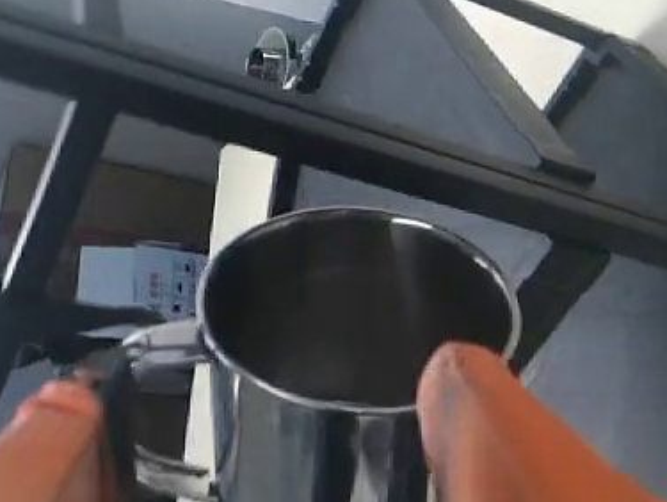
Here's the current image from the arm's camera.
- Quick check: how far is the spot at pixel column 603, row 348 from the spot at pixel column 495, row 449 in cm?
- 40.5 cm
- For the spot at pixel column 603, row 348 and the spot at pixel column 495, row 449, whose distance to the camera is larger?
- The spot at pixel column 603, row 348
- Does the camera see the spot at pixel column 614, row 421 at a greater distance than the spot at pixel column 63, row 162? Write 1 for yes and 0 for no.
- 1
